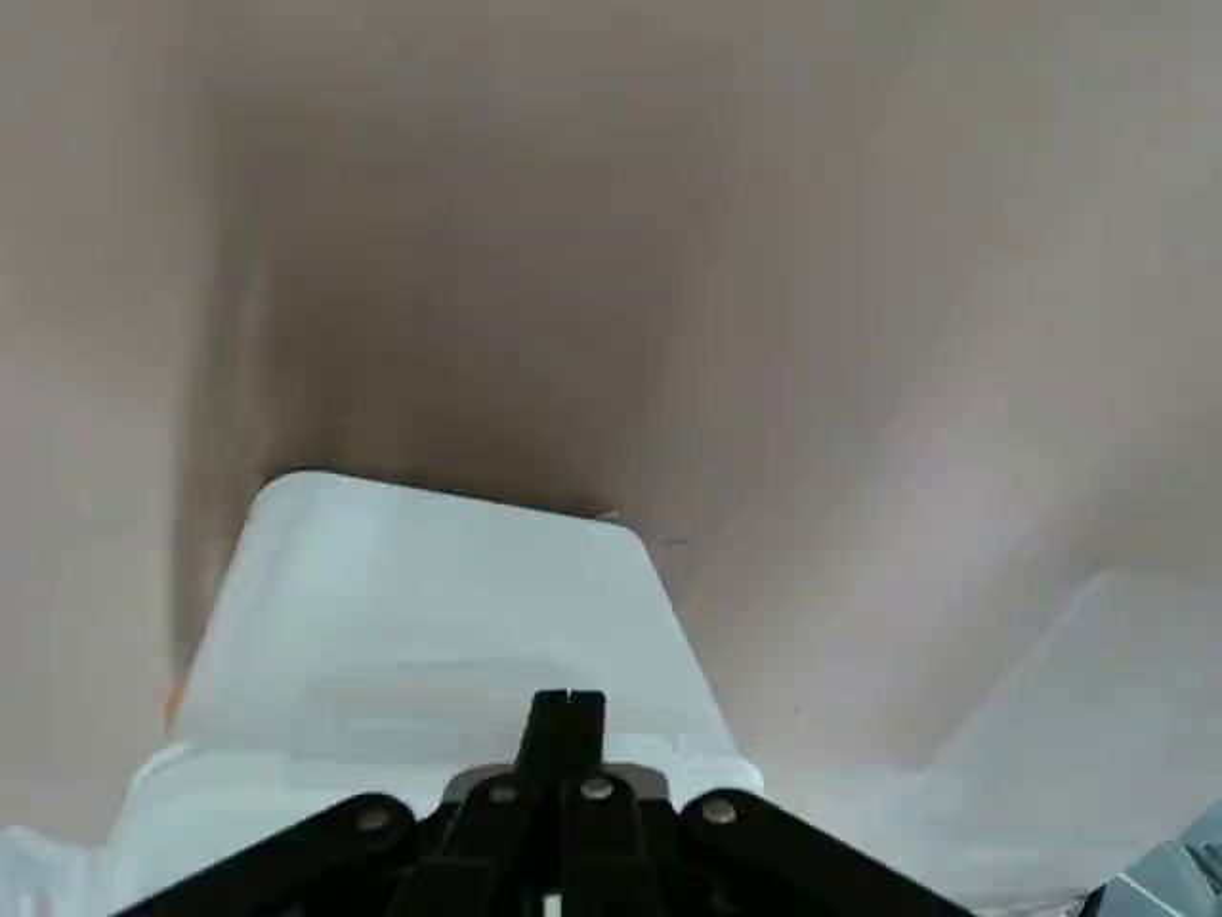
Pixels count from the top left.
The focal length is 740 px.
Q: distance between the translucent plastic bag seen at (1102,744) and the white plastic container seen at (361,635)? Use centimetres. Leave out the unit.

47.6

